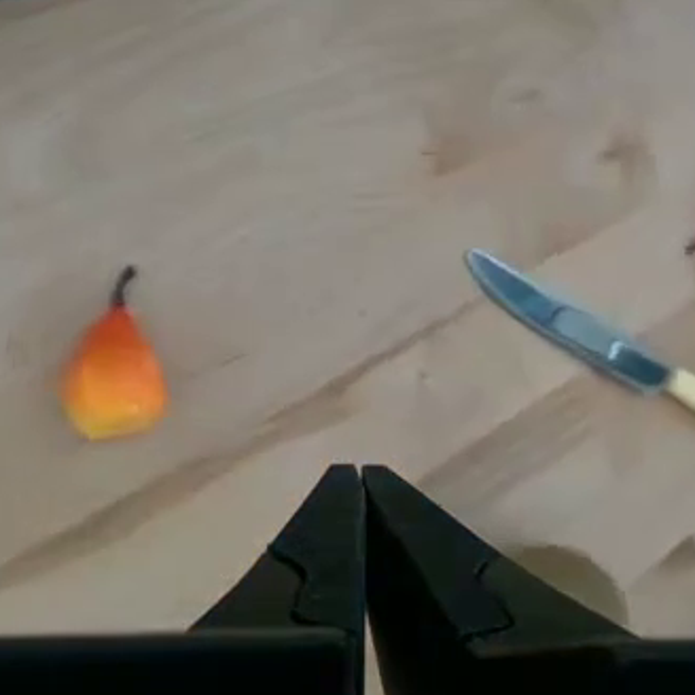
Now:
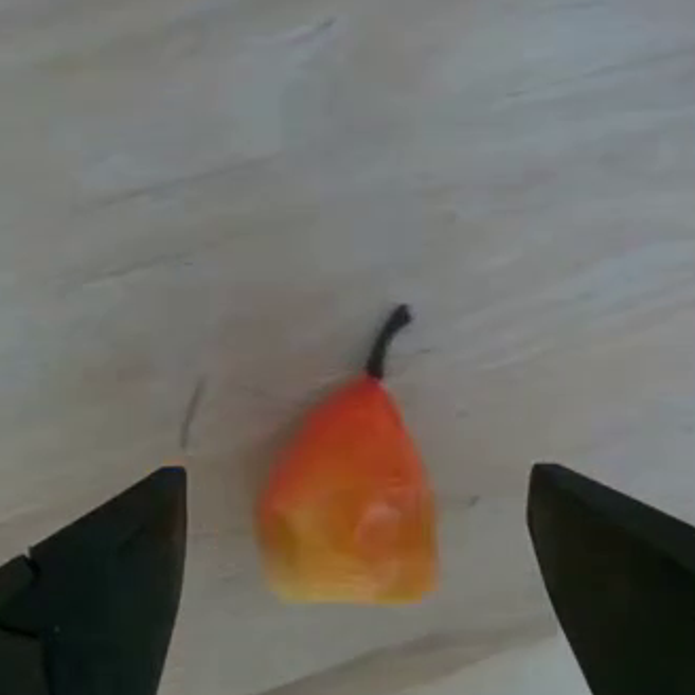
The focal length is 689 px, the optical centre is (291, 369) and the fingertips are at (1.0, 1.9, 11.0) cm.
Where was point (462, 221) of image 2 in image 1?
[159, 212]
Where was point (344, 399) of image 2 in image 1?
[102, 321]
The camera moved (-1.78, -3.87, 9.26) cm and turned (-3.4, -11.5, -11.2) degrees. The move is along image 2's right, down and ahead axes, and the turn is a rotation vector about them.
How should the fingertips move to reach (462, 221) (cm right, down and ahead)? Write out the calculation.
Match in image 1: (159, 212)
Lens distortion: small
Without the rotation = (159, 212) rotated by (3.4, 11.5, 11.2) degrees = (334, 162)
Disparity in x = 334 - 462 = -128 px
Pixels from centre = 334 - 291 = 43 px
Depth = (focal length * move right - pixels from centre * move ahead) / disparity = (689 * (-1.78) - 43 * 9.26) / (-128) = (-1226.42 - 398.18) / (-128) = -1624.6 / (-128) = 12.7 cm
Right of the camera = (x - centre x) * depth / focal length = (462 - 291) * 12.7 / 689 = 3.2 cm
Down from the camera = (y - centre y) * depth / focal length = (221 - 369) * 12.7 / 689 = -2.7 cm
From the fingertips = (right, down, depth) - fingertips = (3.2, -2.7, 12.7) - (1.0, 1.9, 11.0) = (2.2, -4.6, 1.7) cm
Would the fingertips close on that exact spot? no
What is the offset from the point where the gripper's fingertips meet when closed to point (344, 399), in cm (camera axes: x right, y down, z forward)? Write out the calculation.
Match in image 1: (102, 321)
Lens distortion: small
Without the rotation = (102, 321) rotated by (3.4, 11.5, 11.2) degrees = (260, 260)
Disparity in y = 260 - 399 = -139 px
Pixels from centre = 260 - 369 = -109 px
Depth = (focal length * move down - pixels from centre * move ahead) / disparity = (689 * (-3.87) - (-109) * 9.26) / (-139) = (-2666.43 - (-1009.34)) / (-139) = -1657.09 / (-139) = 11.9 cm
Right of the camera = (x - centre x) * depth / focal length = (344 - 291) * 11.9 / 689 = 0.9 cm
Down from the camera = (y - centre y) * depth / focal length = (399 - 369) * 11.9 / 689 = 0.5 cm
From the fingertips = (right, down, depth) - fingertips = (0.9, 0.5, 11.9) - (1.0, 1.9, 11.0) = (-0.1, -1.4, 0.9) cm
Would the fingertips close on that exact spot? maybe
